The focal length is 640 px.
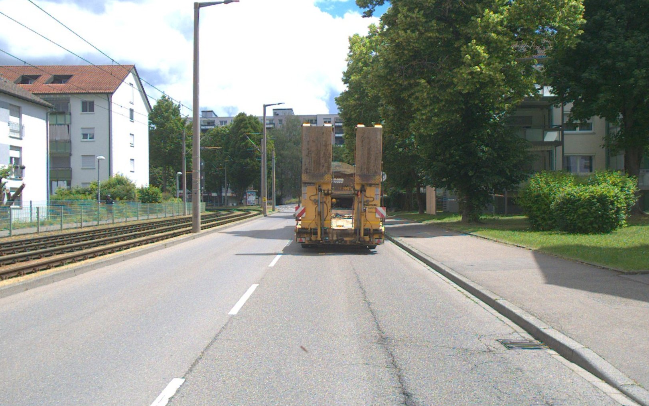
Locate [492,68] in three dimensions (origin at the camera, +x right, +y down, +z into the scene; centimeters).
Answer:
(664, -506, 2525)

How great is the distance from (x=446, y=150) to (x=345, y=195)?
17.1ft

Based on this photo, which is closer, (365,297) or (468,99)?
(365,297)

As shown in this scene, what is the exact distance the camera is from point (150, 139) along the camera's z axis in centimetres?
7991

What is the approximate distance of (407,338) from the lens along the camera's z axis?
7.16 metres

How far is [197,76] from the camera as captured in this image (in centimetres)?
2824

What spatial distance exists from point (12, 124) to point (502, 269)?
41.6m

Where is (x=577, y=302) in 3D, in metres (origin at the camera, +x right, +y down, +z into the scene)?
(3.49, 1.30, 8.79)

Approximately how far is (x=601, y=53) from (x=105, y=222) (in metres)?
27.4

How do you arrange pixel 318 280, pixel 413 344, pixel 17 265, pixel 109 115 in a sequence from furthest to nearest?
pixel 109 115, pixel 17 265, pixel 318 280, pixel 413 344

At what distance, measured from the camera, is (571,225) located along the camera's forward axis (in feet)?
73.6

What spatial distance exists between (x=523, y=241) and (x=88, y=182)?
2273 inches

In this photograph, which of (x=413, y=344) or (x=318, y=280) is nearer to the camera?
(x=413, y=344)

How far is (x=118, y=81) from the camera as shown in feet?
228

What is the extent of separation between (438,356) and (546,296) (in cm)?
370

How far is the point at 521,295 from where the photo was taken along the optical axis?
31.5 ft

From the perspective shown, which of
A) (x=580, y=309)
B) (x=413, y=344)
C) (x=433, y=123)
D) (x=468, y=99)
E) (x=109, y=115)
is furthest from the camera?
(x=109, y=115)

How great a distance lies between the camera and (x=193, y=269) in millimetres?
13995

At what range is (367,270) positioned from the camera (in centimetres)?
1407

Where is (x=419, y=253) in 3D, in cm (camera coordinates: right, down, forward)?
(256, 129, 1724)

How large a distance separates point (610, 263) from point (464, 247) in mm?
5891

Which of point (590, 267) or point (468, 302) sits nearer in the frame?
point (468, 302)

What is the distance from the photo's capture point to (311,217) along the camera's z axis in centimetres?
1777
